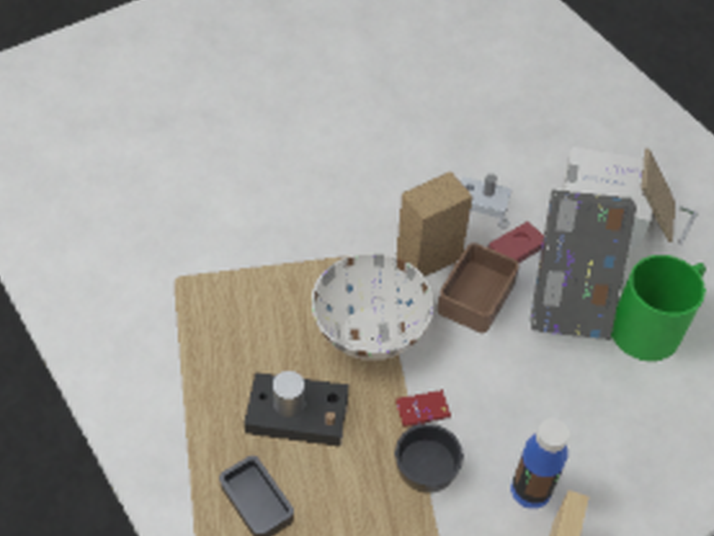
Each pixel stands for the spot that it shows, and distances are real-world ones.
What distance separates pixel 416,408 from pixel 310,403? roughly 12.1 cm
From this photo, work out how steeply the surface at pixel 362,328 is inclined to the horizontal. roughly 1°
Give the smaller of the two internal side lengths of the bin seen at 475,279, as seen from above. roughly 6.1 cm
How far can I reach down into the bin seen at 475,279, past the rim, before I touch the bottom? roughly 3.3 cm
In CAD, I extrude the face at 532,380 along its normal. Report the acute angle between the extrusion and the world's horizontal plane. roughly 90°
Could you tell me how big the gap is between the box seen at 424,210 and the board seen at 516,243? roughly 3.6 cm
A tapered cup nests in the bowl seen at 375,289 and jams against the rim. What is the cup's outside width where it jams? roughly 13.5 cm
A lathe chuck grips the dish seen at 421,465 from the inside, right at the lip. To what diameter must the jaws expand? roughly 6.7 cm
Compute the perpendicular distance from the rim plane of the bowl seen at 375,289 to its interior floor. roughly 6.1 cm
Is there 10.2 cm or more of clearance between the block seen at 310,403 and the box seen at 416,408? no
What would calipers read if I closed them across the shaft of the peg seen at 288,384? roughly 3.4 cm
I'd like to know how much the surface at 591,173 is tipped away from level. roughly 0°
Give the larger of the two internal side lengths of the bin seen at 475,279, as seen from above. roughly 8.6 cm
